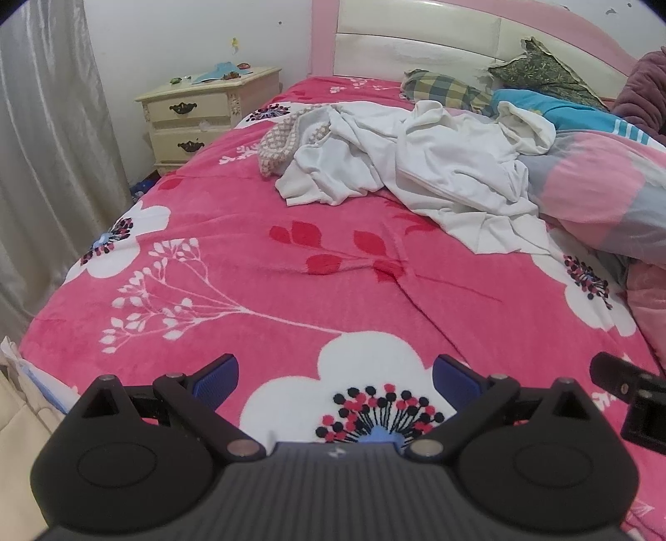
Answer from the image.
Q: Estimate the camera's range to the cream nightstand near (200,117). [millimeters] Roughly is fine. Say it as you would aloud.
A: one thousand thirty-six millimetres
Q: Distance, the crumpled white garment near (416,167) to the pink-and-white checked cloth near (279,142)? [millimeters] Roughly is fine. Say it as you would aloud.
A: two hundred forty-seven millimetres
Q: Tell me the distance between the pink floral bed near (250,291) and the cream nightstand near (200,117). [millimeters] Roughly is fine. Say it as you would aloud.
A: one thousand sixty-one millimetres
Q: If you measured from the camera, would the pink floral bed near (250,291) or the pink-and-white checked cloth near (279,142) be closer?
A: the pink floral bed
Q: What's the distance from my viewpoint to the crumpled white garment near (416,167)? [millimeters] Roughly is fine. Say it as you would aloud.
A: four hundred forty-six millimetres
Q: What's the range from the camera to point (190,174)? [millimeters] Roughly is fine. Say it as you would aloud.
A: five hundred thirty-six millimetres
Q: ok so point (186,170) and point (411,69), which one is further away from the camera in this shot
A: point (411,69)
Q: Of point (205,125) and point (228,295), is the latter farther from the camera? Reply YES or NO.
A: NO
